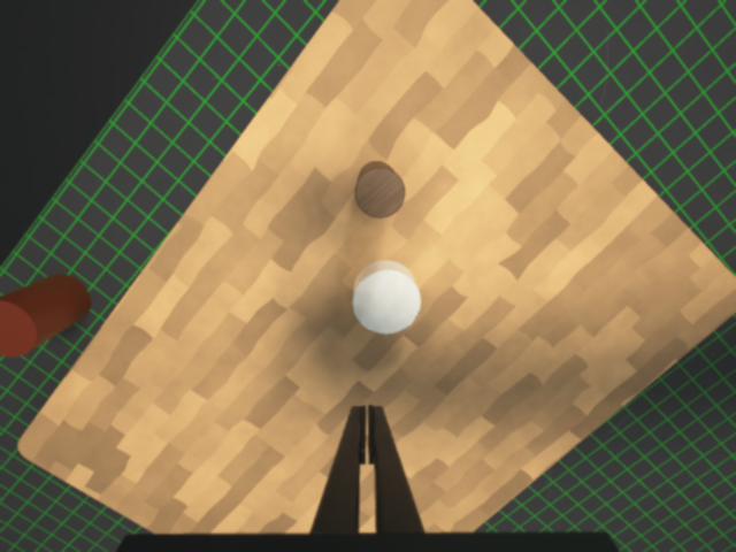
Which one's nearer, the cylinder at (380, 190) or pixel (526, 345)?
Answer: The cylinder at (380, 190)
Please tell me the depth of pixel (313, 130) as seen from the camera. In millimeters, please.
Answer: 299 mm
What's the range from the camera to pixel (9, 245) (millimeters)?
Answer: 1037 mm
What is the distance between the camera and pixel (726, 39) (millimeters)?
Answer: 285 mm
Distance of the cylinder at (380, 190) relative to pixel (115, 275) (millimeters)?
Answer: 234 mm
